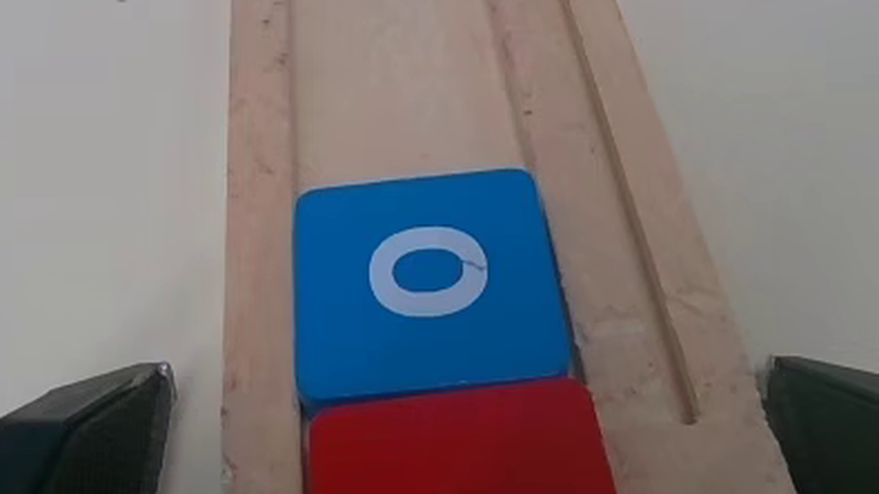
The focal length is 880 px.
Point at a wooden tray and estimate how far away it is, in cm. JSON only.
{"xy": [426, 25], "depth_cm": 12.9}
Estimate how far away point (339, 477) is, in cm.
8.4
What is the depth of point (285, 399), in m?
0.09
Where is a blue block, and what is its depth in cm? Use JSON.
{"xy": [426, 277], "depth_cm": 9.8}
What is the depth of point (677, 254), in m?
0.10
